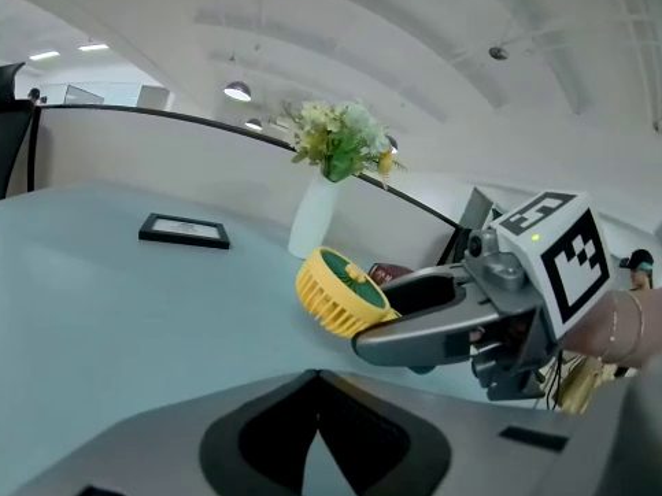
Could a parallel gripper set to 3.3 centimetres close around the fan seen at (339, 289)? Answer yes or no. no
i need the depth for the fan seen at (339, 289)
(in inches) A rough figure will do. 5 inches
